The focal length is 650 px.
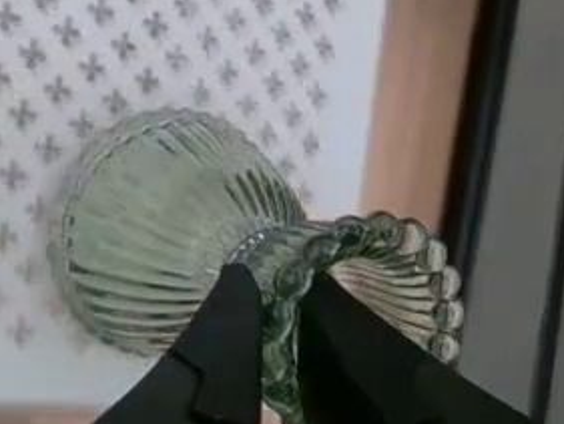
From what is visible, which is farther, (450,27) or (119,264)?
(450,27)

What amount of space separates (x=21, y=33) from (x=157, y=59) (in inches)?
1.49

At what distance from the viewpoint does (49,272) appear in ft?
0.551

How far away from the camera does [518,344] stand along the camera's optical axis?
1.792 metres

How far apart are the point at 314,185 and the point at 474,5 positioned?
1.006 feet

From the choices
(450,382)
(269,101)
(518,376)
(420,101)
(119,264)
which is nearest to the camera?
(450,382)

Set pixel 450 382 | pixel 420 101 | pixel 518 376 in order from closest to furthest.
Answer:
pixel 450 382 → pixel 420 101 → pixel 518 376

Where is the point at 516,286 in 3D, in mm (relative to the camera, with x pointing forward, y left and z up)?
(1778, -610, -193)

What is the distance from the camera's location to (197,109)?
7.40 inches

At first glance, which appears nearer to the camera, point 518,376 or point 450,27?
point 450,27

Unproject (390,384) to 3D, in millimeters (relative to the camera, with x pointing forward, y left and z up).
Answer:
(69, -11, -18)

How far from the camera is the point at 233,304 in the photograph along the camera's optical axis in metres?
0.090

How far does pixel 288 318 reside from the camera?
9.9cm

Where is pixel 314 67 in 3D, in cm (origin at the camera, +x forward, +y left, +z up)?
(20.8, -1.0, 4.6)

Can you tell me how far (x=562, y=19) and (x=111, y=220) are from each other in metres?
1.920

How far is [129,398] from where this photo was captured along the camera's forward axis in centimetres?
6.4

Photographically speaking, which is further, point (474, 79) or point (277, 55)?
point (474, 79)

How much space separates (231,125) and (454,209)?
0.950 ft

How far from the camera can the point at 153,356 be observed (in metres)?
0.181

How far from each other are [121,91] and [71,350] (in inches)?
2.83

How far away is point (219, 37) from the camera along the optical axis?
0.191 metres

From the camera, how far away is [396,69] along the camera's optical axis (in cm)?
42.6
